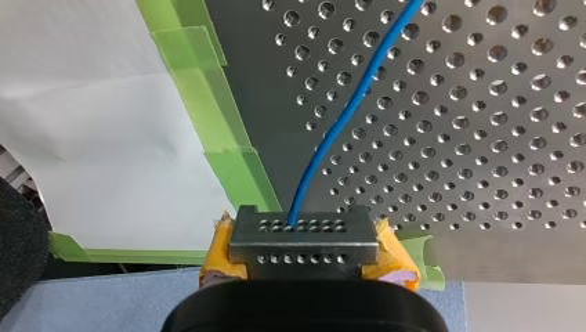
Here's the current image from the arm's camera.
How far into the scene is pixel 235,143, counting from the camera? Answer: ~0.307 metres
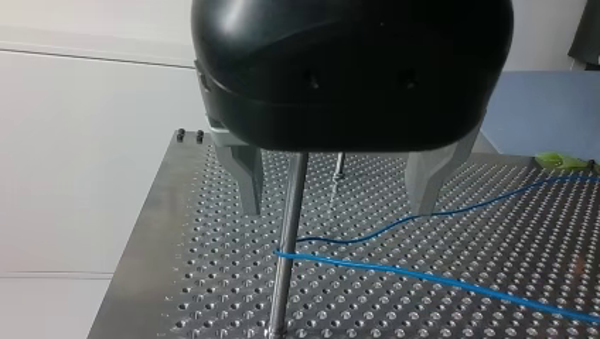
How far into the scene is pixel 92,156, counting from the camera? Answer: ~1.183 metres
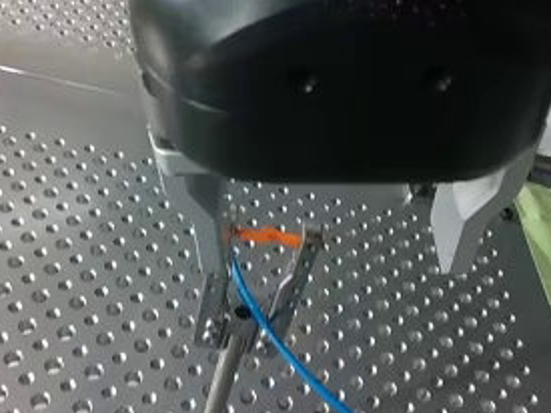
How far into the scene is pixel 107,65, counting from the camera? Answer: ~0.509 metres
